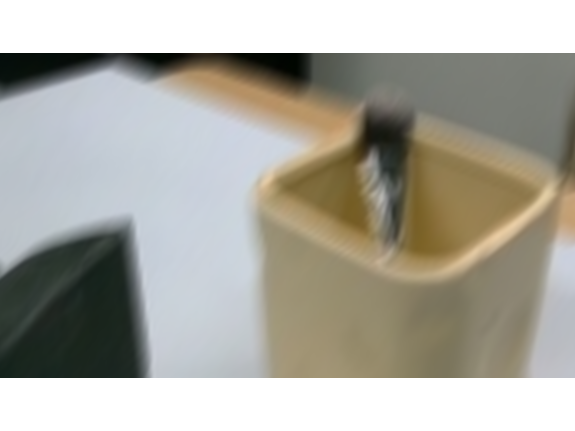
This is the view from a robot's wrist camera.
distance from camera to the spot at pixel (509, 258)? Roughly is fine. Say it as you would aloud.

Two hundred one millimetres.

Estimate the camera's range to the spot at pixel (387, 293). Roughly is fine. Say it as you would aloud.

One hundred ninety millimetres.

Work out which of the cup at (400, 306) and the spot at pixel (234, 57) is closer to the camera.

The cup at (400, 306).

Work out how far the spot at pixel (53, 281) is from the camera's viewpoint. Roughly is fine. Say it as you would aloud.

Seventy-one millimetres.

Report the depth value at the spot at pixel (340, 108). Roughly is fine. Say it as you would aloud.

Six hundred three millimetres.

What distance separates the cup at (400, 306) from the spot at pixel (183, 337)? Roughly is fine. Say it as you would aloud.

One hundred sixty-four millimetres.

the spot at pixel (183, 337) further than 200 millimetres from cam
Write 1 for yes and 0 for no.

1

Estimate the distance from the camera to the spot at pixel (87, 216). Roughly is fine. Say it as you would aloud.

Four hundred twenty-nine millimetres.

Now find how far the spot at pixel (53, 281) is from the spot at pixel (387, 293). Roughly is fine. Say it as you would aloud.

One hundred thirty-one millimetres.

